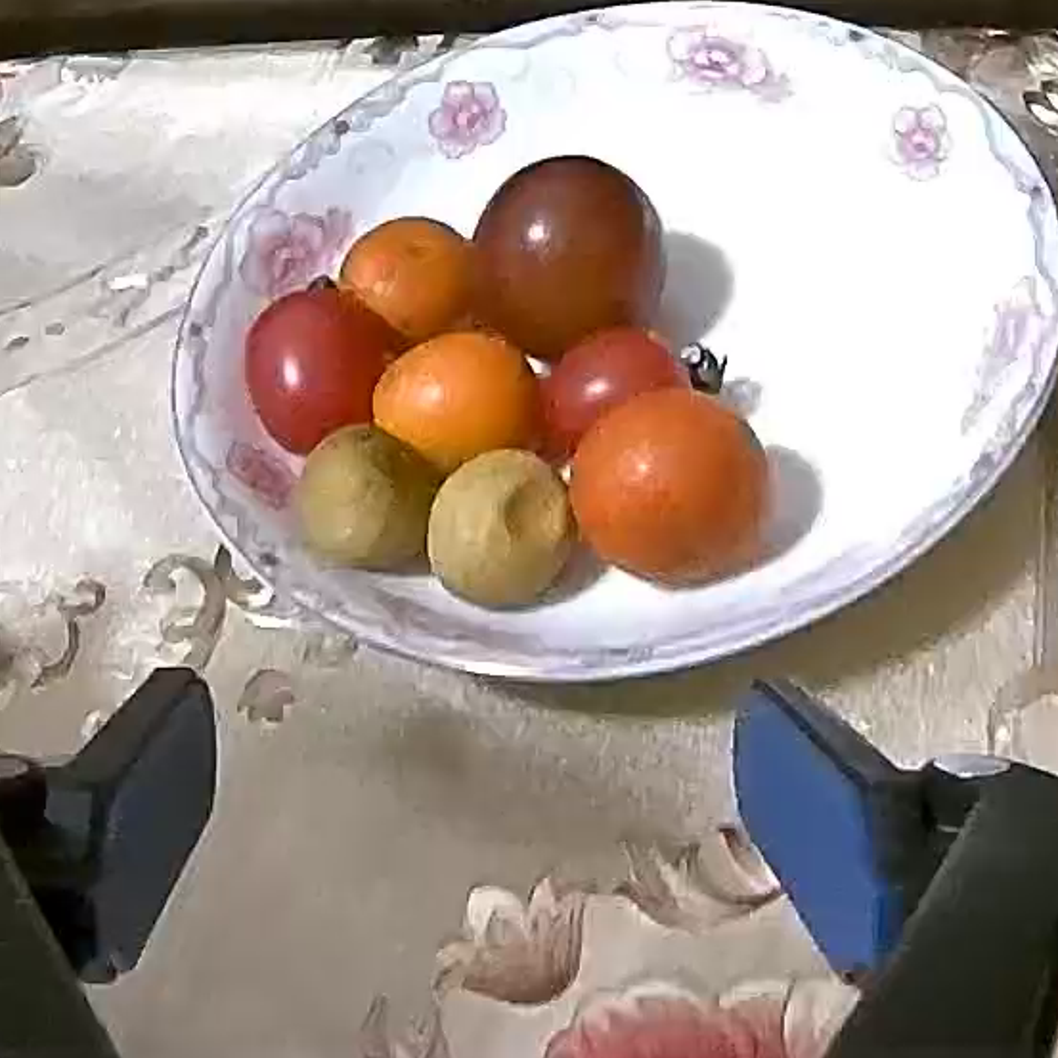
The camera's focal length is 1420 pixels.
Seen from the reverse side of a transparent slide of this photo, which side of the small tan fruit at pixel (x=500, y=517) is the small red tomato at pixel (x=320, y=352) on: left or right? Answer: Right.
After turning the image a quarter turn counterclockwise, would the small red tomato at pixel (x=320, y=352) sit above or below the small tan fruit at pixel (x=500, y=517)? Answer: Below.
